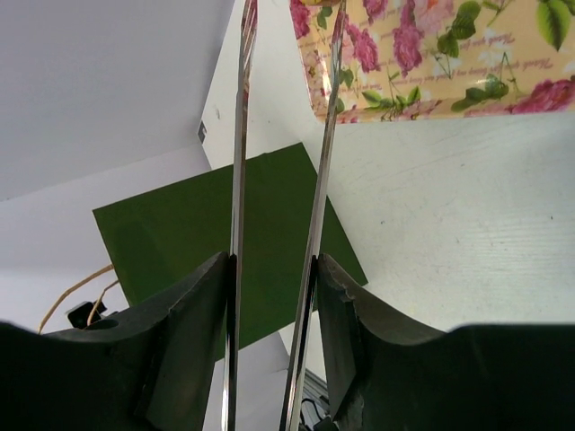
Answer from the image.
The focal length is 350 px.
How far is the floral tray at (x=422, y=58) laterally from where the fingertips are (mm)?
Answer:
right: 105 mm
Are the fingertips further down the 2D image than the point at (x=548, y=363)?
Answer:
no
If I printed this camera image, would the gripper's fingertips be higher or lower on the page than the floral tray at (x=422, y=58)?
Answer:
lower
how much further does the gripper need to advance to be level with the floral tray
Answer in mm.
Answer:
about 174 mm
